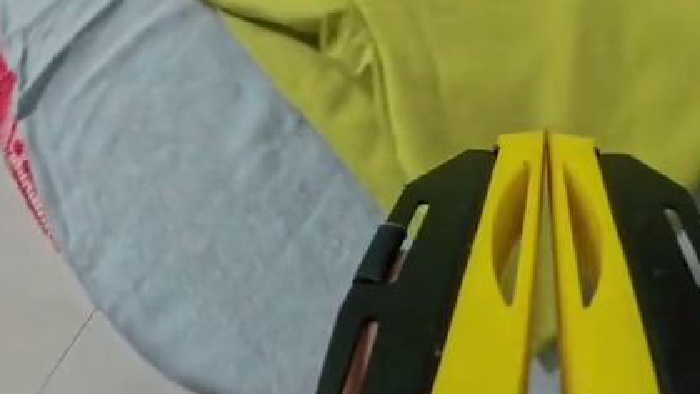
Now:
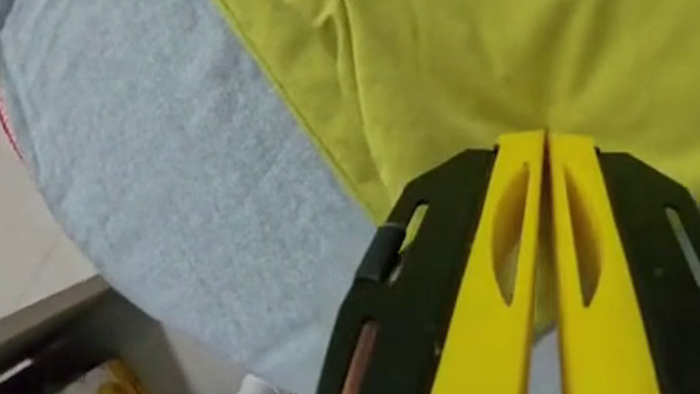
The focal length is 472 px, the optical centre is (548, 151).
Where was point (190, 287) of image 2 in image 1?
[229, 335]
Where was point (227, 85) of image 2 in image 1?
[271, 144]
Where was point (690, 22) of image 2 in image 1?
[647, 49]
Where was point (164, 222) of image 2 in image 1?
[204, 273]
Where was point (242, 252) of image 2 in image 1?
[285, 291]
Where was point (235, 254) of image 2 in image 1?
[278, 294]
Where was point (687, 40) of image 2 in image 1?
[648, 62]
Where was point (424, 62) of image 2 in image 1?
[447, 100]
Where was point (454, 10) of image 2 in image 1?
[467, 59]
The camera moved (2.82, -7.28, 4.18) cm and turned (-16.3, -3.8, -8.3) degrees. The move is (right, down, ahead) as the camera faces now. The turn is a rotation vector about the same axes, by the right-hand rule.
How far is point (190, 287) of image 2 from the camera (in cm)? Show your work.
Same point in image 1: (229, 335)
Lens distortion: too large to triangulate
Depth ≈ 23.7 cm
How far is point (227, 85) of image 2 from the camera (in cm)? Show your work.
Same point in image 1: (271, 144)
Lens distortion: too large to triangulate
Depth ≈ 23.0 cm
